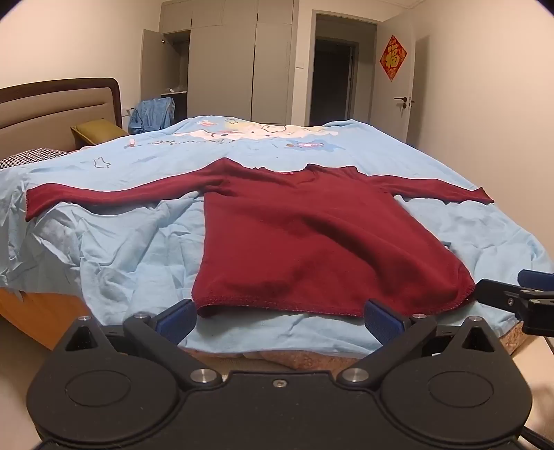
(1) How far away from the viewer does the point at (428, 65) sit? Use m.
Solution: It's about 2.038 m away.
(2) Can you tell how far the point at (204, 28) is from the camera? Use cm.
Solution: It's roughly 233.8 cm from the lens.
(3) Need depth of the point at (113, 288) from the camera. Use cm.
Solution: Estimated at 23.2 cm.
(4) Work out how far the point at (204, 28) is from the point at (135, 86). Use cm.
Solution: Roughly 112.2 cm in a straight line.
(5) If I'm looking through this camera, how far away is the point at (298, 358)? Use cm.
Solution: 21.6 cm from the camera.
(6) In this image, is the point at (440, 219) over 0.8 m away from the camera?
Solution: No.
